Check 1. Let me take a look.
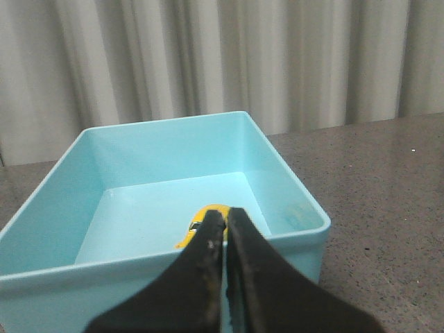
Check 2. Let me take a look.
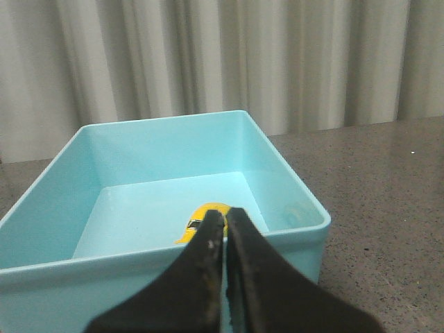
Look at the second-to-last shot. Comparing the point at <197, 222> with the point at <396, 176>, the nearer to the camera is the point at <197, 222>.
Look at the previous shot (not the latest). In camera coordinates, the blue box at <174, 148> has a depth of 52 centimeters.
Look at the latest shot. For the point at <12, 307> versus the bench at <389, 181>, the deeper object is the bench at <389, 181>.
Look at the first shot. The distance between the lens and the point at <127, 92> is 68 centimeters.
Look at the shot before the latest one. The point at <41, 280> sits 22 centimeters from the camera.
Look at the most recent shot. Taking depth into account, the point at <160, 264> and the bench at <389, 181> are 41 centimeters apart.
